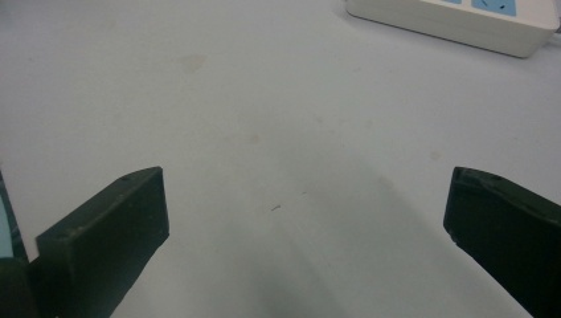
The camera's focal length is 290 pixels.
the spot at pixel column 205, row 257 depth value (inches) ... 5.9
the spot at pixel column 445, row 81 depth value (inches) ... 8.9
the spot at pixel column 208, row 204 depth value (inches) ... 6.5
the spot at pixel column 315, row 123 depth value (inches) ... 7.8
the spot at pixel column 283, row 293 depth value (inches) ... 5.6
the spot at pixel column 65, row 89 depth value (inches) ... 8.1
